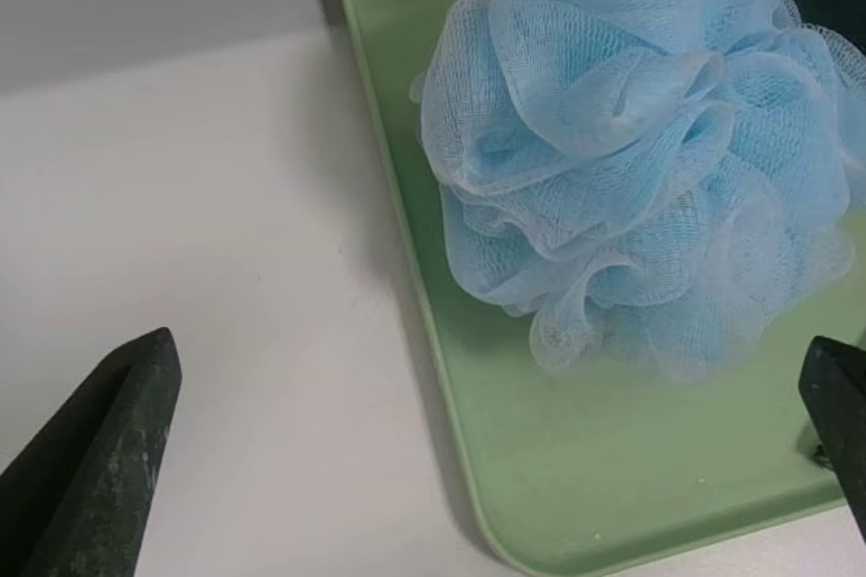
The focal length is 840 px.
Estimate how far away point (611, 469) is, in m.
0.315
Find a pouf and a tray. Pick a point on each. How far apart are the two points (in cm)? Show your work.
Pouf: at (646, 143), depth ≈ 21.3 cm
Tray: at (633, 483), depth ≈ 31.6 cm
Difference across the image ≈ 10.1 cm
Depth difference = 31.6 − 21.3 = 10.3 cm
Straight-line distance = √(difference across the image² + depth difference²) = √(10.1² + 10.3²) = 14.4 cm
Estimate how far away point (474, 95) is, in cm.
23.5
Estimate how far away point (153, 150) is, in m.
0.311
